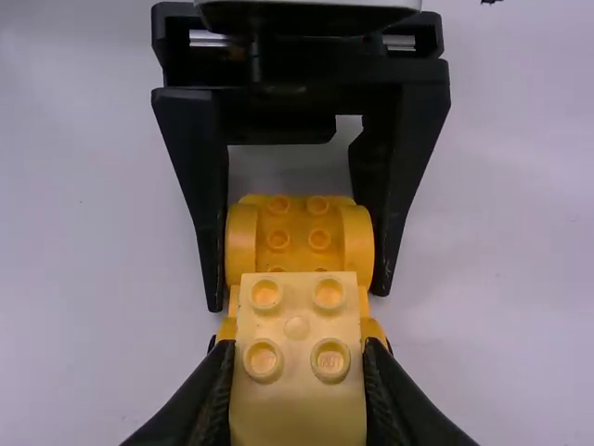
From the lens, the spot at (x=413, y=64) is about 120 mm away.
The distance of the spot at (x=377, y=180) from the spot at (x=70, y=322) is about 135 mm.
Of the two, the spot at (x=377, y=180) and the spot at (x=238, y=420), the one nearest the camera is the spot at (x=238, y=420).
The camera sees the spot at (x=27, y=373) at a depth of 135 mm.
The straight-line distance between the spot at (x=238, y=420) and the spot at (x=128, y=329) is 81 mm.
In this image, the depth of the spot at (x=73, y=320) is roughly 145 mm.
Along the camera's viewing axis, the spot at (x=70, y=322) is 144 mm out.
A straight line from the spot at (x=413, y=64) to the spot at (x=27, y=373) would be 177 mm long.
